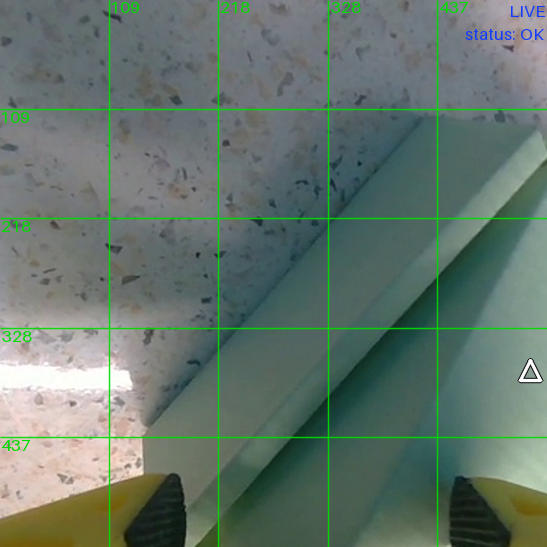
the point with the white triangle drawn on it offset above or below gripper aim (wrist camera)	1.5 centimetres up
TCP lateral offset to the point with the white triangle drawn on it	3.7 centimetres right
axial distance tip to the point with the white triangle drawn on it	1.7 centimetres
